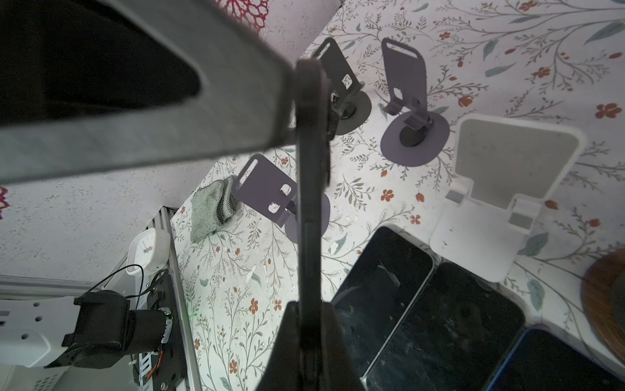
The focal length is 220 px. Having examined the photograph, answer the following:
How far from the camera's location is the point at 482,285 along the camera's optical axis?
19.9cm

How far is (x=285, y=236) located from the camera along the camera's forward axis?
35.1 centimetres

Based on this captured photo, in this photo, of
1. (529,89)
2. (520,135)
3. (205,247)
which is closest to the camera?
(520,135)

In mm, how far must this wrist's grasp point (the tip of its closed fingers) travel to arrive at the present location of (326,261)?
209

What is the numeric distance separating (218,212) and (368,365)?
33.7cm

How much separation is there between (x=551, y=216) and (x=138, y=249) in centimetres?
70.7

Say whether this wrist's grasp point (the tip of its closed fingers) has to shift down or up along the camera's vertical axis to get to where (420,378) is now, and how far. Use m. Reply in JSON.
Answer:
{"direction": "down", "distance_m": 0.111}

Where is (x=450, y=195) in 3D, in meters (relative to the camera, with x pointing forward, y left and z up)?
(0.220, -0.141, -0.005)

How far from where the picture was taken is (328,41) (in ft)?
0.948

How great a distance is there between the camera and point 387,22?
0.416 metres

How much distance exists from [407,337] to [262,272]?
217 mm

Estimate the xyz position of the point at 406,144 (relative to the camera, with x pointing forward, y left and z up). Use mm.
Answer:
(297, -130, 57)

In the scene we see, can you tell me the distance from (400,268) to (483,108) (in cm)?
21.0

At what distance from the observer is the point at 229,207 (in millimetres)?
417

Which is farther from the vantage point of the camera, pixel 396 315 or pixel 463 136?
pixel 396 315

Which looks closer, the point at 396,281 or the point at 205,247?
the point at 396,281

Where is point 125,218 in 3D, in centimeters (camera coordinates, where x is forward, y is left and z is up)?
(57.5, 48.9, -7.0)

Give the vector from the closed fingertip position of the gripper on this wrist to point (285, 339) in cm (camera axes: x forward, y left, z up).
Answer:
(-2.4, 0.7, 0.5)

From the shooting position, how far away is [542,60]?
252 millimetres

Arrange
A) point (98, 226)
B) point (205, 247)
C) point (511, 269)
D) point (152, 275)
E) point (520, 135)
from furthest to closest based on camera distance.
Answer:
1. point (98, 226)
2. point (152, 275)
3. point (205, 247)
4. point (511, 269)
5. point (520, 135)

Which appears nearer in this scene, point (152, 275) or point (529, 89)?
point (529, 89)

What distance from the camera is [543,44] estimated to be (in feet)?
0.847

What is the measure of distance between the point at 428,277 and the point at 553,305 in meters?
0.091

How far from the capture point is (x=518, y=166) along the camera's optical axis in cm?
15.6

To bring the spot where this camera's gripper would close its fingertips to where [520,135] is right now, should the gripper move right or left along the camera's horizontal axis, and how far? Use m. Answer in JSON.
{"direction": "right", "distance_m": 0.135}

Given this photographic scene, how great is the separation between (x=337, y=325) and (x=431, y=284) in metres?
0.188

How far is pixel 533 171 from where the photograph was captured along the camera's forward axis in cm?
15.1
